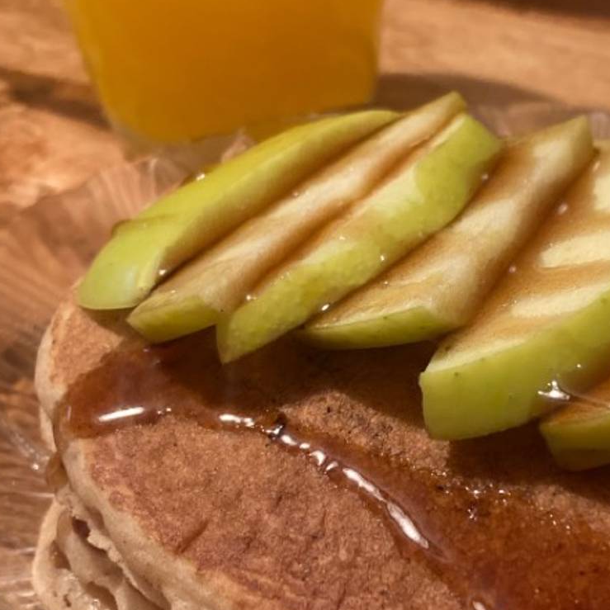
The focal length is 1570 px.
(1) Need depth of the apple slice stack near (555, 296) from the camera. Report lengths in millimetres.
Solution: The distance from the camera to the apple slice stack near (555, 296) is 222 mm.
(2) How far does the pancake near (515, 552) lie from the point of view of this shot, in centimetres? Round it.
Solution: The estimated depth of the pancake near (515, 552) from the camera is 21 cm.
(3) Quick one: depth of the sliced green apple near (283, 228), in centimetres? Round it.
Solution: The estimated depth of the sliced green apple near (283, 228) from the camera is 24 cm.
